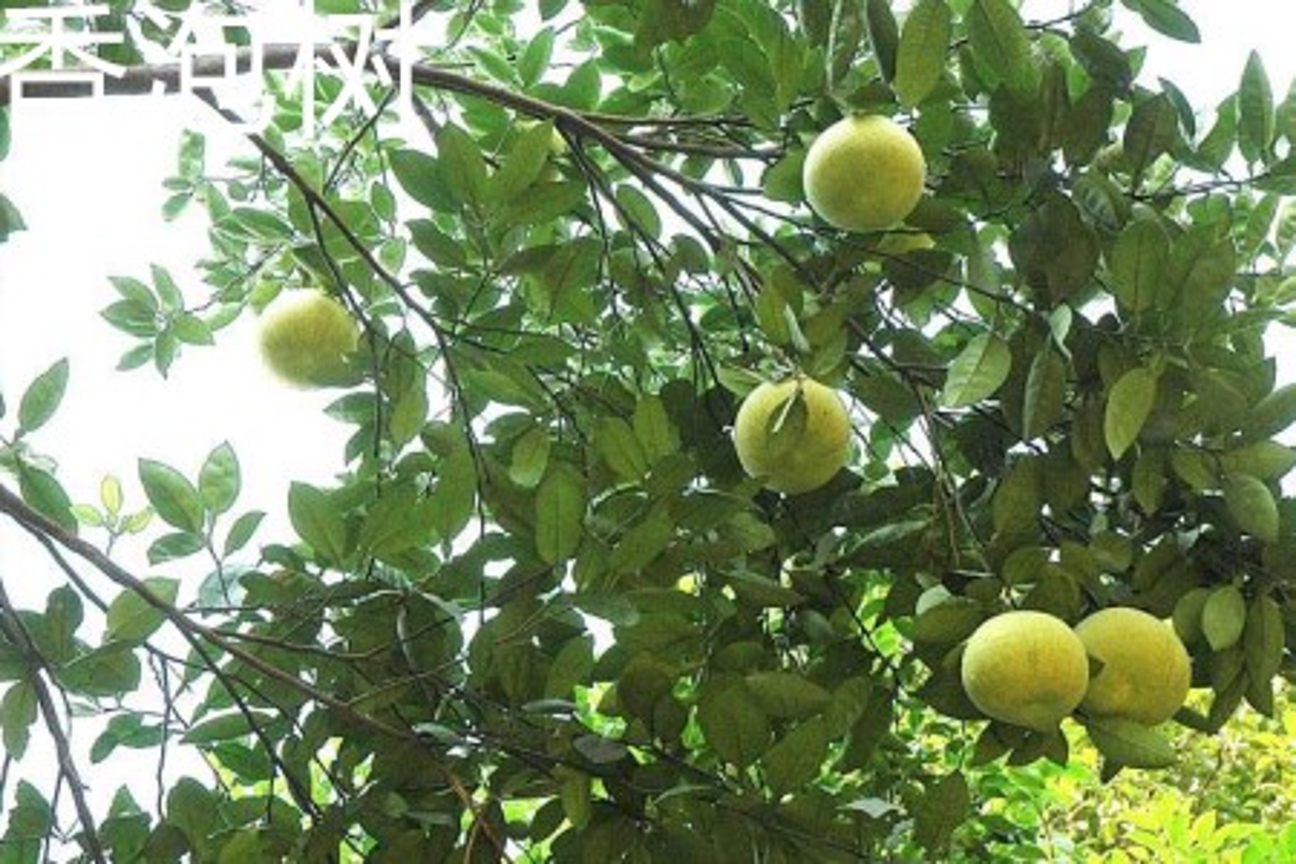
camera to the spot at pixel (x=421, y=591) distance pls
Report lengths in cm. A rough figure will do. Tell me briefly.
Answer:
Looks like 313 cm.
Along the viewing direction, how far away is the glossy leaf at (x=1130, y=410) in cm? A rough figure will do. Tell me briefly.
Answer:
Somewhere near 304 cm.
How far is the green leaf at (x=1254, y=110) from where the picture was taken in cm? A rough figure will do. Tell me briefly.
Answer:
The camera is 332 cm from the green leaf at (x=1254, y=110).
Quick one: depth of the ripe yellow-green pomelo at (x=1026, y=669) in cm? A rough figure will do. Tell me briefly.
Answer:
Its depth is about 294 cm.
